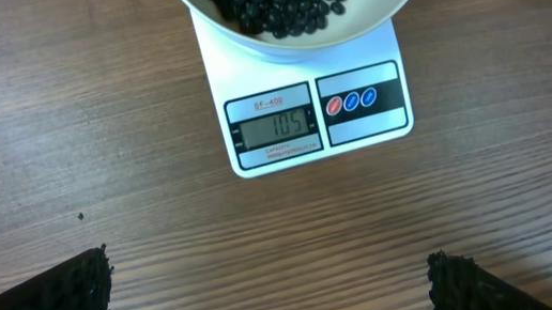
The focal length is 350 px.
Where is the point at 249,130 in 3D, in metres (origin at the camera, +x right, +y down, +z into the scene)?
(-0.020, -0.019, 0.268)

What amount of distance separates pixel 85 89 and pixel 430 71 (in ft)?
0.949

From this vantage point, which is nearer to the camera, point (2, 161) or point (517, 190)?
point (2, 161)

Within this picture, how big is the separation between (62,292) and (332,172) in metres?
0.237

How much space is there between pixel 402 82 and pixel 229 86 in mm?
138

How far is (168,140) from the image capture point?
0.282m

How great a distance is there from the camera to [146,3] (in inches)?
11.03

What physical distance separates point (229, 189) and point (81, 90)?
0.143m

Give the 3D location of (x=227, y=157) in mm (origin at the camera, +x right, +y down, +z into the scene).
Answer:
(-40, 2, 286)

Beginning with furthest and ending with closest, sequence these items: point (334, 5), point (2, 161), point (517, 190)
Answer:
1. point (517, 190)
2. point (2, 161)
3. point (334, 5)

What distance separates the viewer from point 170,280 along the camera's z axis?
284 millimetres

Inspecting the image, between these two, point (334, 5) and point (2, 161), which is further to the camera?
point (2, 161)

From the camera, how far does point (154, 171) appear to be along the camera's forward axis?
0.925 feet

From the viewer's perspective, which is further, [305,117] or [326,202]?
[326,202]

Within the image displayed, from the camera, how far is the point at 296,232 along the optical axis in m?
0.291

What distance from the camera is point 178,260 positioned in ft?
0.932

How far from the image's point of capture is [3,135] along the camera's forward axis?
0.895ft

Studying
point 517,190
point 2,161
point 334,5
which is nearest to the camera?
point 334,5

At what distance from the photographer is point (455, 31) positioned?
0.985ft

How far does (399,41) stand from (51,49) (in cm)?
28.7

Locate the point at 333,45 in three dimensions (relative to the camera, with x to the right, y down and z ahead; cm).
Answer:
(3.1, -6.0, 18.8)

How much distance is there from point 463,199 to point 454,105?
8.3 centimetres

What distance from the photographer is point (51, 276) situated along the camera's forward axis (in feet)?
0.247
